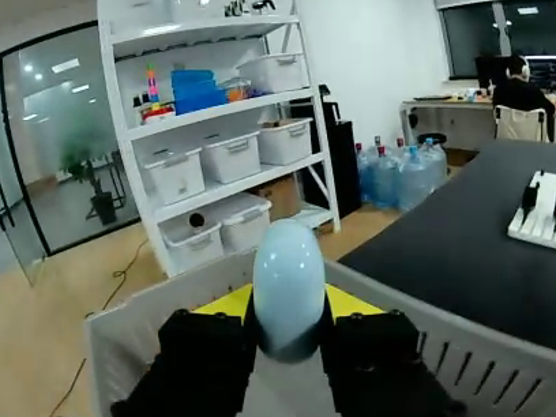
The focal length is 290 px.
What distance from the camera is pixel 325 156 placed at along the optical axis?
1.775 metres

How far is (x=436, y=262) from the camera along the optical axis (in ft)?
1.090

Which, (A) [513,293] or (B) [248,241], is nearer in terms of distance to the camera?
(A) [513,293]

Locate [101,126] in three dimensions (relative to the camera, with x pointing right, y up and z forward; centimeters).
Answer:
(-173.8, 75.8, 234.1)

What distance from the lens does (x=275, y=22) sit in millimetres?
1427

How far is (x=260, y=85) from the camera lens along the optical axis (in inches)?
61.51

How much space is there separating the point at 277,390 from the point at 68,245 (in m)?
3.242

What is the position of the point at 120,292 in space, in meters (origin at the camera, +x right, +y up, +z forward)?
(-1.103, -0.614, 1.748)

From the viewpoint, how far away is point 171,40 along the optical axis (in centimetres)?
134.8

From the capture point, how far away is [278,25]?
1526 mm

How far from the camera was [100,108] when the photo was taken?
2272 mm

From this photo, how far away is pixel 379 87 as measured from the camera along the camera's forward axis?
2465mm

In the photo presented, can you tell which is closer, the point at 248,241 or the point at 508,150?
the point at 508,150

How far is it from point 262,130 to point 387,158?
3.253ft

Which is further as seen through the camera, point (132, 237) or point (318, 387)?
point (132, 237)

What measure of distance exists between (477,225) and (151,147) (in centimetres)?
176.1

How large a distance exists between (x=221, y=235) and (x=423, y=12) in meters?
3.342
